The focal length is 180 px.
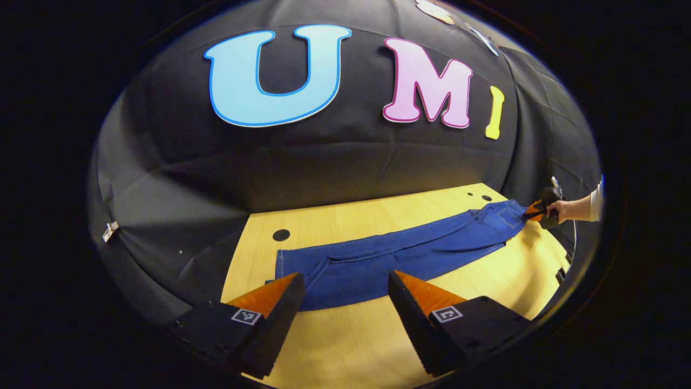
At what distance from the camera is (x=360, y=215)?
53.5cm

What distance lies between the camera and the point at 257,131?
1.057ft

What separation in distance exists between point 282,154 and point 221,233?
15.01 inches

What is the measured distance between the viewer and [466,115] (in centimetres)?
38.8

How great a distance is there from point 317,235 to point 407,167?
353 mm

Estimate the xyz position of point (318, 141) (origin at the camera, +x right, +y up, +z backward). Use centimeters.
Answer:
(-6.4, 15.0, -38.2)

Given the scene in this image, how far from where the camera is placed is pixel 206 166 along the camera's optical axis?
337mm

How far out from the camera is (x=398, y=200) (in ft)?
1.93

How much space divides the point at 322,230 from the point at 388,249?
19.6cm

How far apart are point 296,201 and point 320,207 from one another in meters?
0.09

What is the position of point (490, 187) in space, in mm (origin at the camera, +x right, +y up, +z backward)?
(817, 70, -721)

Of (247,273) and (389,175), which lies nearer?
(247,273)

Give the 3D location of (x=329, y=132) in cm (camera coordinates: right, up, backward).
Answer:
(-3.8, 17.0, -36.9)

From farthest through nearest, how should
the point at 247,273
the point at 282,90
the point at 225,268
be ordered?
the point at 225,268
the point at 247,273
the point at 282,90

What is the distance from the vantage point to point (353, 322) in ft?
0.78

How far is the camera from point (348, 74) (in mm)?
281

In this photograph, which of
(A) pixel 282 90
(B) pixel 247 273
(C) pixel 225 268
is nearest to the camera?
(A) pixel 282 90

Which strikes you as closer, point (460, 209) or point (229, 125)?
point (229, 125)

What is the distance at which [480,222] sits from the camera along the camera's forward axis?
44.7 cm

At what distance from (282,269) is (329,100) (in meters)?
0.45

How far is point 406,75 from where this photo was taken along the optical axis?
0.29 m

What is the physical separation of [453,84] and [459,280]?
583mm

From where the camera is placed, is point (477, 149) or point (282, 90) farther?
point (477, 149)
